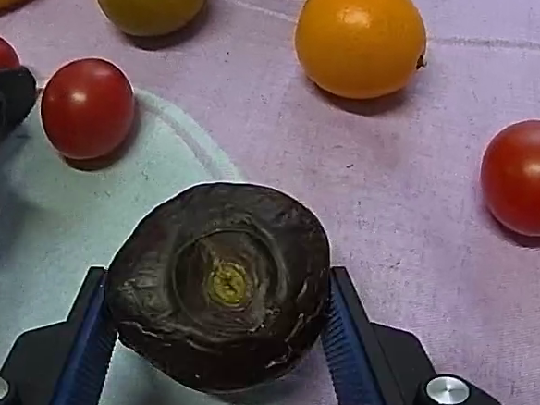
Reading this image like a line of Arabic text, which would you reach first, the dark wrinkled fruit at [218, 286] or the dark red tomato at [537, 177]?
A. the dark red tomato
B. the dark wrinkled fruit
A
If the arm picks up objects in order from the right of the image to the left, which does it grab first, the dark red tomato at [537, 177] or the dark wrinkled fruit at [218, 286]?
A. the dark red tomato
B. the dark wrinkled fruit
A
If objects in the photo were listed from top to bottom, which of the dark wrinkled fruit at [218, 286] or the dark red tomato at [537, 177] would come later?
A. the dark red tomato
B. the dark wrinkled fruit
B
